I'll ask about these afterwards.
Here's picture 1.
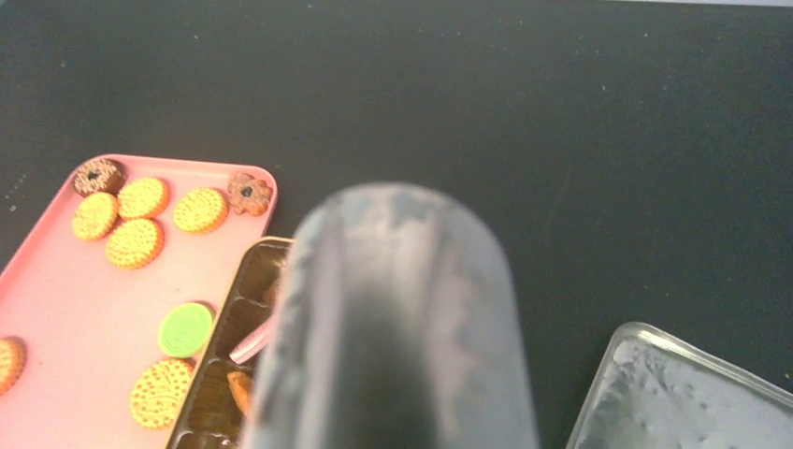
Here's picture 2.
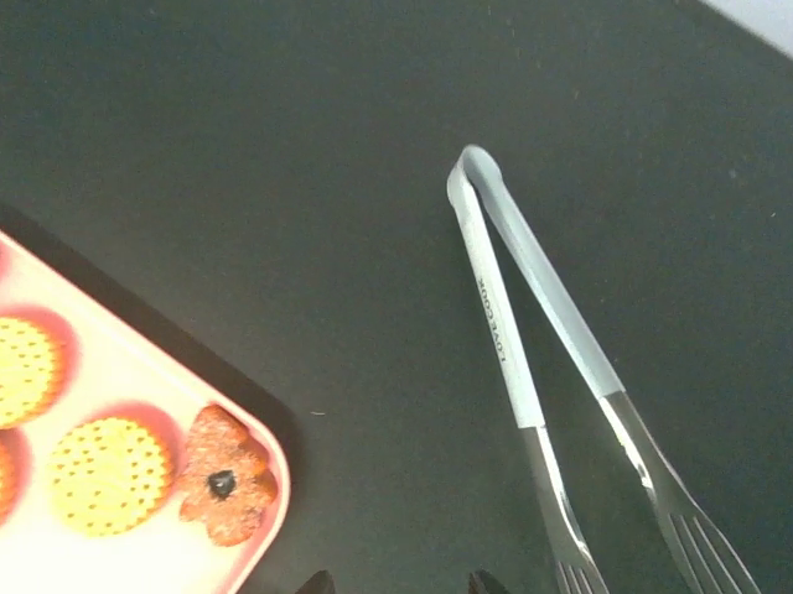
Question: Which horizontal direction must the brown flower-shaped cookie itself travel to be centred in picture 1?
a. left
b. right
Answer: b

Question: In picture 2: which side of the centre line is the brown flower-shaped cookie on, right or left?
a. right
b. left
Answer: b

